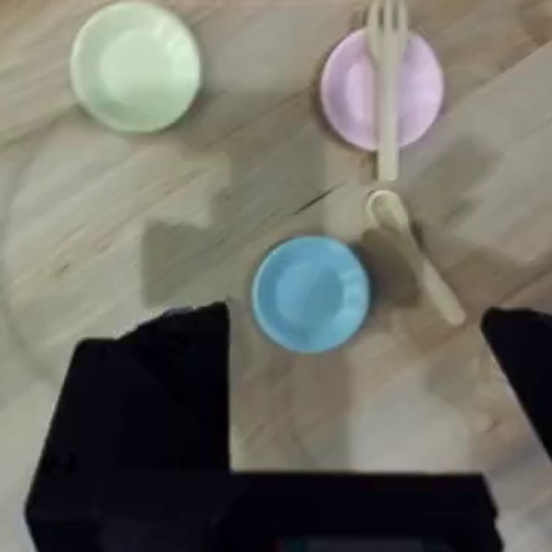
### What's the blue plate @ (313,278)'s width? Tell me briefly.
The width of the blue plate @ (313,278) is 7.9 centimetres.

### how far away is the blue plate @ (313,278) from the camera in this shot
Tell me briefly.
The blue plate @ (313,278) appears at a camera distance of 37.8 centimetres.

